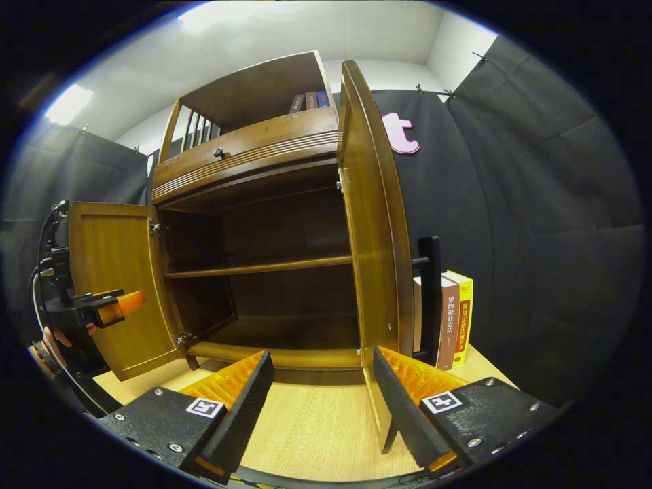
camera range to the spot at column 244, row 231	32.1 inches
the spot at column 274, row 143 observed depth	16.7 inches
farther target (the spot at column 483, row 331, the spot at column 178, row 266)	the spot at column 483, row 331
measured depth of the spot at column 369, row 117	4.8 inches
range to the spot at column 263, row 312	32.5 inches
